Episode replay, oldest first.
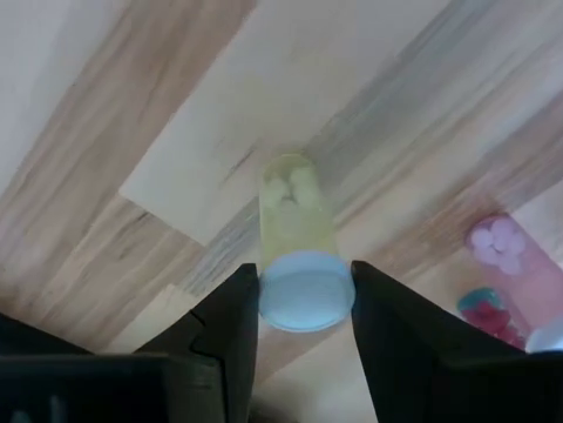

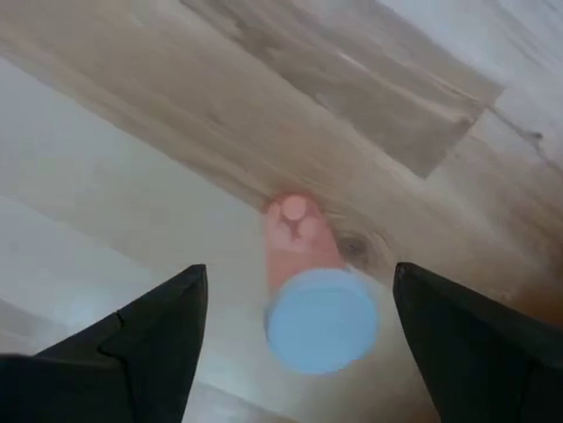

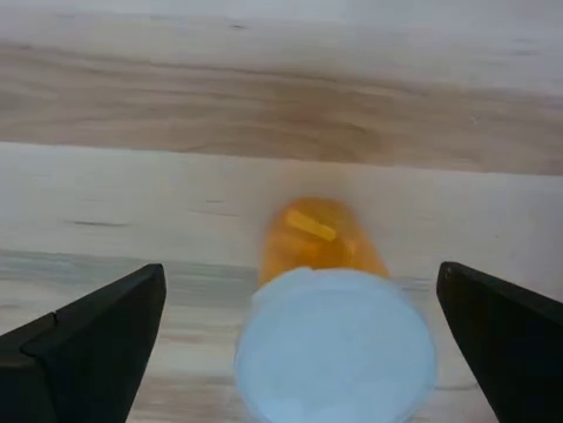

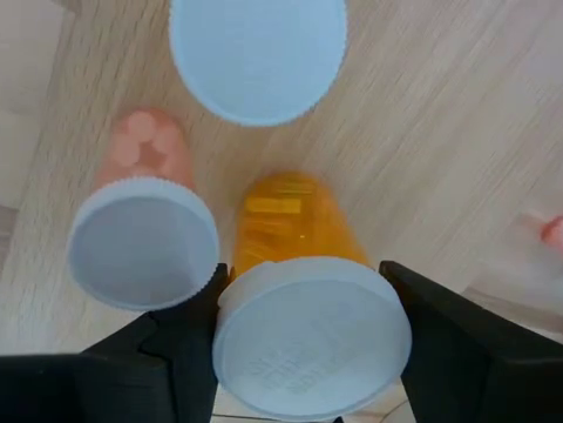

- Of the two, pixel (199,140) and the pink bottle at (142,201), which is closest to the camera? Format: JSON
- {"estimate": "pink bottle at (142,201)"}
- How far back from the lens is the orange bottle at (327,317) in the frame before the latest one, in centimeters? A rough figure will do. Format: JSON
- {"estimate_cm": 9}
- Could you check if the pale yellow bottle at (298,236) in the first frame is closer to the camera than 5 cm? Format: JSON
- {"estimate": false}
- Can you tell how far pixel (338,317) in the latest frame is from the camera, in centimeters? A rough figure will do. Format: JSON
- {"estimate_cm": 8}
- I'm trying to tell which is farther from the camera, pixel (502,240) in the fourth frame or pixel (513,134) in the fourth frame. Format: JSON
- {"estimate": "pixel (502,240) in the fourth frame"}
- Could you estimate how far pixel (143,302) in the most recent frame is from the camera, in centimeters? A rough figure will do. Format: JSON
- {"estimate_cm": 7}
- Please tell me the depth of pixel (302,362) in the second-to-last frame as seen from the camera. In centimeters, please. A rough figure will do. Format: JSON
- {"estimate_cm": 9}
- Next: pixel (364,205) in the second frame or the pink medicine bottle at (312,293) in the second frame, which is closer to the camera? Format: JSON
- {"estimate": "pink medicine bottle at (312,293) in the second frame"}
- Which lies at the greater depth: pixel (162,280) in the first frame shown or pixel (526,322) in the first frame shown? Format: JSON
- {"estimate": "pixel (162,280) in the first frame shown"}
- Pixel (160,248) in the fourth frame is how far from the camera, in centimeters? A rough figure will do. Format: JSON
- {"estimate_cm": 6}
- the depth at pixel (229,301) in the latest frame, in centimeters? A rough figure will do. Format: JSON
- {"estimate_cm": 8}
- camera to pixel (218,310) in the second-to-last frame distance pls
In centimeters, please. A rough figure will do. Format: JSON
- {"estimate_cm": 16}
